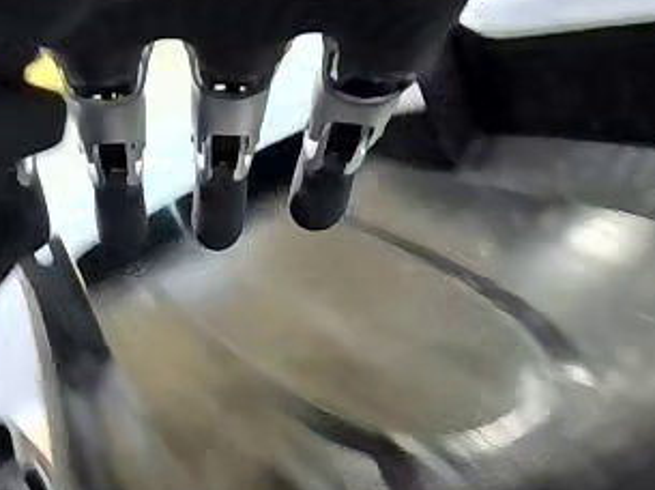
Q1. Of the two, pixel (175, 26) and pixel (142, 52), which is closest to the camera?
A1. pixel (175, 26)

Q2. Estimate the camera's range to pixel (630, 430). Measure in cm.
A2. 15.5 cm

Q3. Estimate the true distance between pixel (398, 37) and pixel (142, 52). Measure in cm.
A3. 3.8 cm

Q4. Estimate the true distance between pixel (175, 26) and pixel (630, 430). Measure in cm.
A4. 12.5 cm

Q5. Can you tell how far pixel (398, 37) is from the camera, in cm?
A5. 9.6 cm

